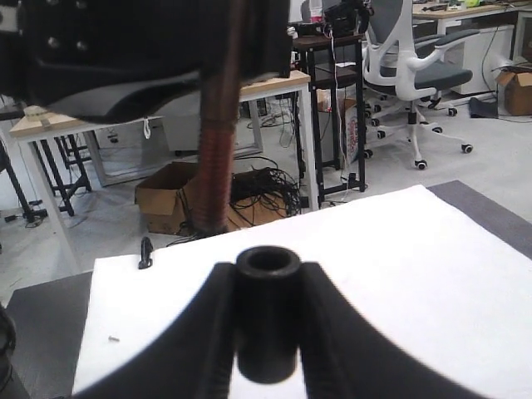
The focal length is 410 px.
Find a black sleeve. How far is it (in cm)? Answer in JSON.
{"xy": [267, 312], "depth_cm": 10.5}
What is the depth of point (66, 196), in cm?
240.1
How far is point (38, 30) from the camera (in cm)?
12.0
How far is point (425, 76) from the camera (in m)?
2.136
